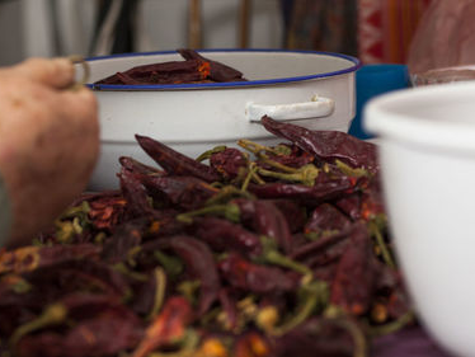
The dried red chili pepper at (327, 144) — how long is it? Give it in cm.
12.9
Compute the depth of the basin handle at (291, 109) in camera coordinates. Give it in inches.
47.1
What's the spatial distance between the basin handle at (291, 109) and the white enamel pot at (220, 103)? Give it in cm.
7.6
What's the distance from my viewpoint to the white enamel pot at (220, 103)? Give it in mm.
1198
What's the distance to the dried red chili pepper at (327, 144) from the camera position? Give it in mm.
1186
